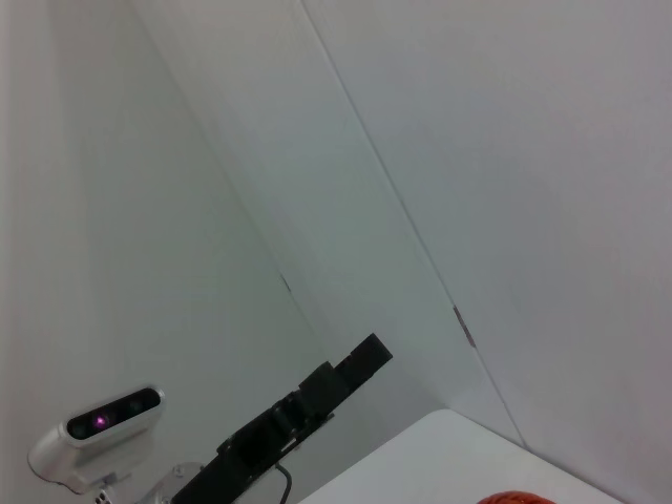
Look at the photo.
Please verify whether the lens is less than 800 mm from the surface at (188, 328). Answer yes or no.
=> no
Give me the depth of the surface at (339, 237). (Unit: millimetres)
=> Its depth is about 733 mm.
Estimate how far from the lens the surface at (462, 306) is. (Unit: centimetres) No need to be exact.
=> 57 cm, roughly.
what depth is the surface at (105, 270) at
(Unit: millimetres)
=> 928 mm, roughly.
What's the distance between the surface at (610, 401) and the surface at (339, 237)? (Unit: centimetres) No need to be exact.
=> I get 36 cm.
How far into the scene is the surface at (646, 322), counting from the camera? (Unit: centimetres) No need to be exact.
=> Roughly 39 cm from the viewpoint.
